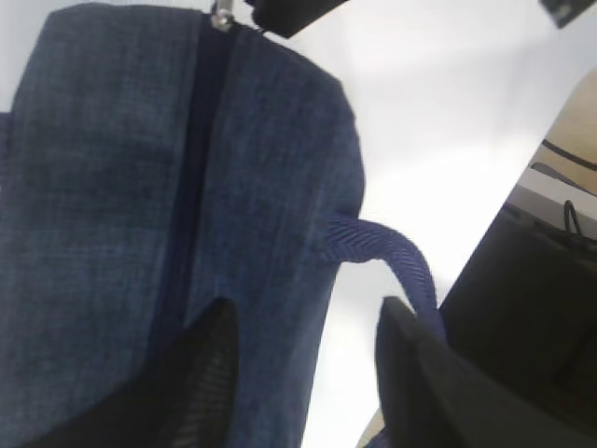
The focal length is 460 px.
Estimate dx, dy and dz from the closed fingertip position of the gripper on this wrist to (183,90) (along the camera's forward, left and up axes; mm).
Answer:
(7, 34, 68)

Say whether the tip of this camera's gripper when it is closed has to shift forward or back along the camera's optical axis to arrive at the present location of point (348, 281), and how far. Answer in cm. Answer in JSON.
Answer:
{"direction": "forward", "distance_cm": 21.4}

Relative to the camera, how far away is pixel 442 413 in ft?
0.229

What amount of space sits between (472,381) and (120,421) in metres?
0.057

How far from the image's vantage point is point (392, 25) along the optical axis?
0.306 m

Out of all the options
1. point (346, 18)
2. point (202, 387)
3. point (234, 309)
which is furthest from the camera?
point (346, 18)

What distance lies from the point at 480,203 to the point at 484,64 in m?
0.093

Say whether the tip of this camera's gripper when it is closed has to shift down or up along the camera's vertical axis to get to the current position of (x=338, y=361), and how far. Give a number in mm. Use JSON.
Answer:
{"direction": "down", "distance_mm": 78}

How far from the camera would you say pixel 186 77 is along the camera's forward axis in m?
0.126

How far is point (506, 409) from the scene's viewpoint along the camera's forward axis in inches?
2.79

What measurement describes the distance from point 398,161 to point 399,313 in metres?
0.226

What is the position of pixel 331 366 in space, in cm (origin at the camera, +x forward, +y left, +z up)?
(34.4, -2.5, -11.7)

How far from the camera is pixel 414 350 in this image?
3.52 inches

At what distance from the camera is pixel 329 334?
0.340m

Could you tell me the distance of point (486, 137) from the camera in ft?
1.031

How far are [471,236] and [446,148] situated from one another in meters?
0.065

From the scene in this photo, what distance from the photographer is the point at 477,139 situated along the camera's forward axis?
1.032 feet

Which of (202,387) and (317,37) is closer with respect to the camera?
(202,387)

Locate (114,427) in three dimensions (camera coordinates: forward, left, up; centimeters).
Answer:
(6.5, 2.6, -3.1)

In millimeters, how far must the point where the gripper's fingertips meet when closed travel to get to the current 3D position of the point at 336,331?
228

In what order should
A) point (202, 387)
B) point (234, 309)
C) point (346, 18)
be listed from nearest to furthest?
point (202, 387)
point (234, 309)
point (346, 18)

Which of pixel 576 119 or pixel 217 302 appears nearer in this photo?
pixel 217 302

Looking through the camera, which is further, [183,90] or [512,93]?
[512,93]

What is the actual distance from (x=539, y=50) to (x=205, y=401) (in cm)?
31.2

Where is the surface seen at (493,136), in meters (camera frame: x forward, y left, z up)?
(0.314, -0.133, 0.049)

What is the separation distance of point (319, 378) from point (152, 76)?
281 millimetres

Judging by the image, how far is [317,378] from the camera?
1.134ft
